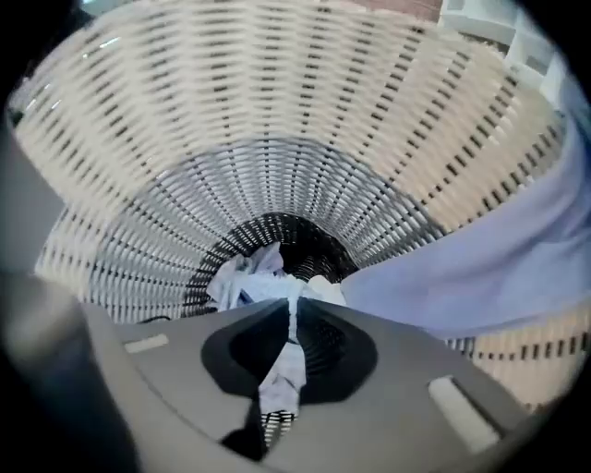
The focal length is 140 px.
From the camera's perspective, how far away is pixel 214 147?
119mm

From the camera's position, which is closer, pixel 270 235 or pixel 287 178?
pixel 287 178

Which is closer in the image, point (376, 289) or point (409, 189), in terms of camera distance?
point (409, 189)

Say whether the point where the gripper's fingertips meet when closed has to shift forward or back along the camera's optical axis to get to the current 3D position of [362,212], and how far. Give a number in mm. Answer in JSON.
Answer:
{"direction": "forward", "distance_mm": 52}

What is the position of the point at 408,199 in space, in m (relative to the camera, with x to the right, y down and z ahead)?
(0.104, -0.028, 0.106)

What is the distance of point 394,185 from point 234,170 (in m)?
0.177

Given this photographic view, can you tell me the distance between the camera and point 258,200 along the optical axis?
0.212 m

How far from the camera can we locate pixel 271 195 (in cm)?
21.0

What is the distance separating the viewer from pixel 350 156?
13.2 centimetres

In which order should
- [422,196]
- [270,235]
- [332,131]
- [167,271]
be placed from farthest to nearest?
[270,235] > [167,271] > [332,131] > [422,196]

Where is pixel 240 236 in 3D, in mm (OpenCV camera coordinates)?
(-106, 14, 259)

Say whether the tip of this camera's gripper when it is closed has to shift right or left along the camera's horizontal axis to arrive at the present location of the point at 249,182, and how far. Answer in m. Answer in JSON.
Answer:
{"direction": "left", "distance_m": 0.055}

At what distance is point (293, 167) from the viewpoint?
173mm

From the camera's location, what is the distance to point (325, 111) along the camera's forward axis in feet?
0.373

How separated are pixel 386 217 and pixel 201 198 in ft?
0.732

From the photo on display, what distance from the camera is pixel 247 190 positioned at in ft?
0.618

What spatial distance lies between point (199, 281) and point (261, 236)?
0.149m

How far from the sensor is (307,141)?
14.3 centimetres

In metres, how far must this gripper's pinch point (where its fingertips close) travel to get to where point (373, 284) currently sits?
0.107

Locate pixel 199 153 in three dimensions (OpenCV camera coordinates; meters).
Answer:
(-0.096, -0.077, 0.115)

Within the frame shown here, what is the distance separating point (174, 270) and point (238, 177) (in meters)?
0.165

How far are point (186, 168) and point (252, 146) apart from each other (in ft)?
0.248

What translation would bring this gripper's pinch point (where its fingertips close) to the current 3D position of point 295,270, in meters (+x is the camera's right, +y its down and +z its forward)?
(0.007, 0.042, 0.211)

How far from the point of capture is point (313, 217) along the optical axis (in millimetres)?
234

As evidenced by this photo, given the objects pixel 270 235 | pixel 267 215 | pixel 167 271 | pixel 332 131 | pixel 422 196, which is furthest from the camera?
pixel 270 235

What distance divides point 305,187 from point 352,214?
0.249 ft

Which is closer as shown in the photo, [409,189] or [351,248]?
[409,189]
